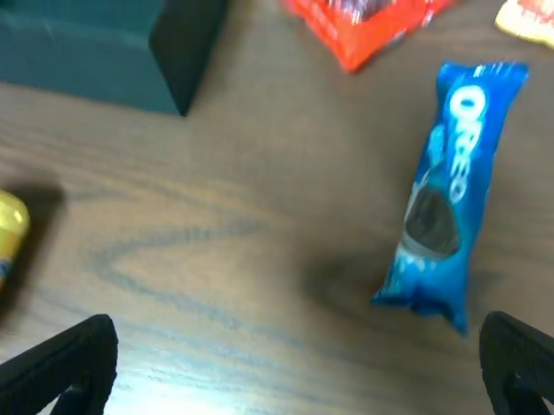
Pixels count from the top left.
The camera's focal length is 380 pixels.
Prompt: How far left/right must the TCP travel to sit in line with the red candy bag located at x=356, y=24 (centimeters)?
Response: About 4.7 cm to the right, I think.

Prompt: State the distance between the gripper fingertips and the blue packet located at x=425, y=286. Report lengths in centimeters.
Response: Estimated at 13.0 cm.

Prompt: gripper cam: up or down to line up with the red candy bag located at x=356, y=24?
Response: Head up to aim at the red candy bag located at x=356, y=24.

Prompt: distance from camera to the red candy bag located at x=356, y=24 (centimeters)?
Response: Close to 28.1 cm.

